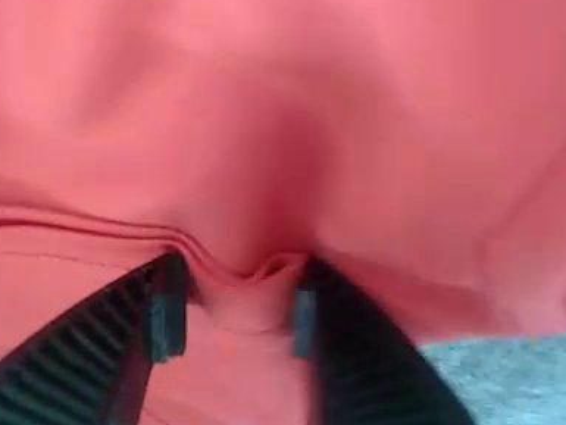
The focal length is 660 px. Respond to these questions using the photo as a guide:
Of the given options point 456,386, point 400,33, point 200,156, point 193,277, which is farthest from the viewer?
point 456,386

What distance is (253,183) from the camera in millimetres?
111

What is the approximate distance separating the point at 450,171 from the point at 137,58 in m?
0.049

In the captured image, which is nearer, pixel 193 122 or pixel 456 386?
pixel 193 122

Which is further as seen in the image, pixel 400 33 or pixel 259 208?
pixel 259 208

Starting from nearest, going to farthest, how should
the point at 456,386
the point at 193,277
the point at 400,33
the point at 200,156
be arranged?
the point at 400,33 → the point at 200,156 → the point at 193,277 → the point at 456,386

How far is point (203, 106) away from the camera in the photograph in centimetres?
10.1

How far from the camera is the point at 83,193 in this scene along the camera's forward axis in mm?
120

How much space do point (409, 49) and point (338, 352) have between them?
46 millimetres

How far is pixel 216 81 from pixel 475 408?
0.103 m

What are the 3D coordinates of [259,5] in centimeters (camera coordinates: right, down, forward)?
(-0.3, -2.7, 8.6)

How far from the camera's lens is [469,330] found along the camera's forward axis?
12.5cm

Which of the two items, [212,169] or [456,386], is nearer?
[212,169]

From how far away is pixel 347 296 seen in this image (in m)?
0.115

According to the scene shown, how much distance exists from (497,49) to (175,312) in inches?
2.77

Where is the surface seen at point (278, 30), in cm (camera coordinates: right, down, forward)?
(-0.1, -2.5, 8.9)

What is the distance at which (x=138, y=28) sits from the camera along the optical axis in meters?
0.092

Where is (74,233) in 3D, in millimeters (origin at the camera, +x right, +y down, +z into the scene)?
(-40, 4, 126)

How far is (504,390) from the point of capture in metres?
0.150

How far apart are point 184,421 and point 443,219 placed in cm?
10.1

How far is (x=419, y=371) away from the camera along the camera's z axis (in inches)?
3.93

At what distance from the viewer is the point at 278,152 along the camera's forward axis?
0.106 m
